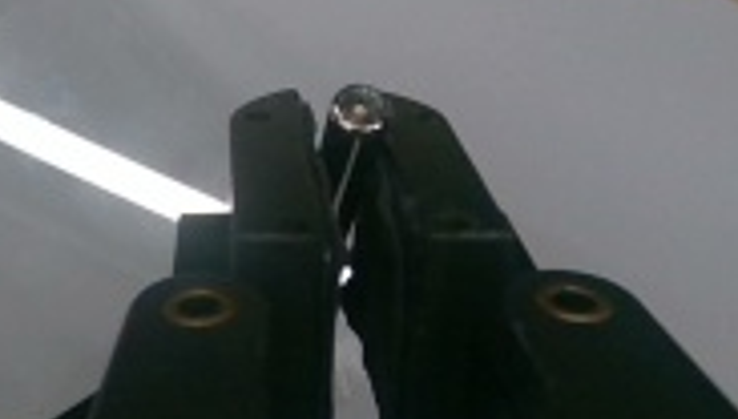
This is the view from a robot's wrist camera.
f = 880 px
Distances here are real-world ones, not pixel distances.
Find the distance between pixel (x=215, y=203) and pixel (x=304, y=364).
9.8 centimeters
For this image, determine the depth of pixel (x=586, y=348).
7.2 centimeters
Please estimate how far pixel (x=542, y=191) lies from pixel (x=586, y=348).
12.5 centimeters
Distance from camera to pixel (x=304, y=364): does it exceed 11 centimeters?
No
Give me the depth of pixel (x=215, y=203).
17.4 centimeters
